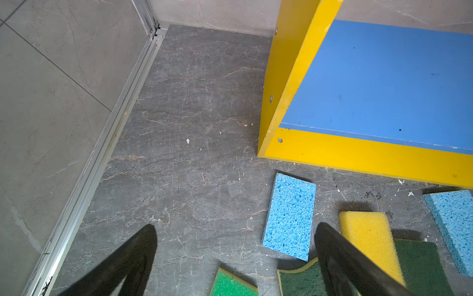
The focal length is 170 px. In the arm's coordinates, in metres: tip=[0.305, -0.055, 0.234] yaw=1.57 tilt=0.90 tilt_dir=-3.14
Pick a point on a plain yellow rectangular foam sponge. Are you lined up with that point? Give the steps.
Plain yellow rectangular foam sponge: at (365, 228)
Spot straight below the gripper: (235, 226)
Error right in the image ≈ 0.216 m
Error up in the image ≈ -0.005 m
Image right, in the arm's axes = (cos(yaw), sin(yaw)) = (cos(1.57), sin(1.57)) = (0.001, 1.000)
Image up, in the arm's axes = (-sin(yaw), cos(yaw)) = (-1.000, 0.001)
Move = error right · image right + error up · image up = 0.216 · (0.001, 1.000) + (-0.005) · (-1.000, 0.001) = (0.005, 0.216) m
New position = tip + move = (0.305, -0.055) + (0.005, 0.216) = (0.310, 0.161) m
Distance to move = √(0.005² + 0.216²) = 0.216 m
Lined up (within 0.02 m)? 0.216 ≥ 0.02, so no
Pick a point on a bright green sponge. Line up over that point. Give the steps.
Bright green sponge: at (229, 285)
Spot straight below the gripper: (235, 226)
Error right in the image ≈ -0.010 m
Error up in the image ≈ -0.075 m
Image right, in the arm's axes = (cos(yaw), sin(yaw)) = (cos(1.57), sin(1.57)) = (0.001, 1.000)
Image up, in the arm's axes = (-sin(yaw), cos(yaw)) = (-1.000, 0.001)
Move = error right · image right + error up · image up = -0.010 · (0.001, 1.000) + (-0.075) · (-1.000, 0.001) = (0.075, -0.010) m
New position = tip + move = (0.305, -0.055) + (0.075, -0.010) = (0.380, -0.065) m
Distance to move = √(0.075² + (-0.010)²) = 0.076 m
Lined up before moving (within 0.02 m)? 0.076 ≥ 0.02, so no
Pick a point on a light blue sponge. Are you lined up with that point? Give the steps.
Light blue sponge: at (288, 228)
Spot straight below the gripper: (235, 226)
Error right in the image ≈ 0.092 m
Error up in the image ≈ -0.004 m
Image right, in the arm's axes = (cos(yaw), sin(yaw)) = (cos(1.57), sin(1.57)) = (0.001, 1.000)
Image up, in the arm's axes = (-sin(yaw), cos(yaw)) = (-1.000, 0.001)
Move = error right · image right + error up · image up = 0.092 · (0.001, 1.000) + (-0.004) · (-1.000, 0.001) = (0.004, 0.092) m
New position = tip + move = (0.305, -0.055) + (0.004, 0.092) = (0.309, 0.037) m
Distance to move = √(0.004² + 0.092²) = 0.092 m
Lined up (within 0.02 m)? 0.092 ≥ 0.02, so no
